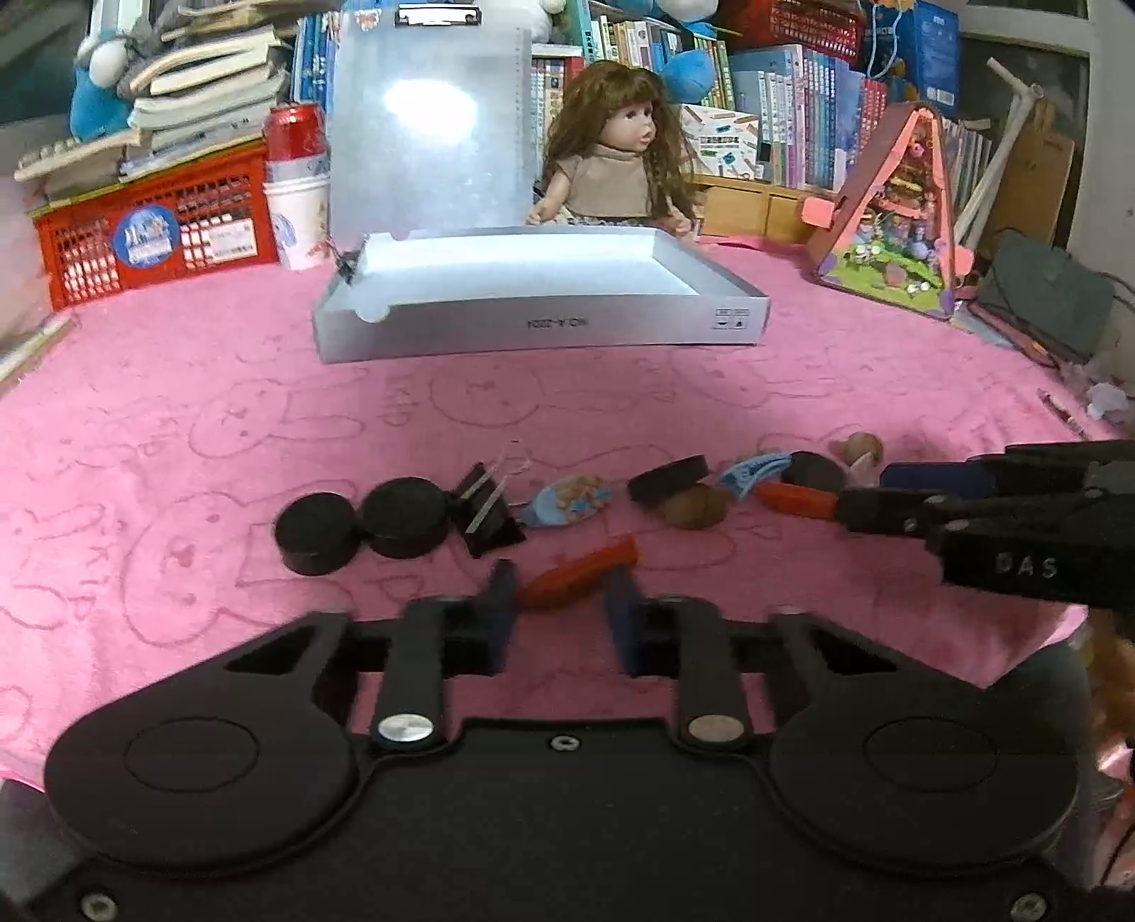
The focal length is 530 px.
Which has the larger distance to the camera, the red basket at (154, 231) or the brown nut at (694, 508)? red basket
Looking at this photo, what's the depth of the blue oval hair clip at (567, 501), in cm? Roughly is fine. 19
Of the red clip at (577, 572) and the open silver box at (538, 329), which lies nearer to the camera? red clip
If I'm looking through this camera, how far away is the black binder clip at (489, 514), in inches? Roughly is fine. 7
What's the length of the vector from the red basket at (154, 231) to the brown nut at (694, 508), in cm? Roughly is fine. 67
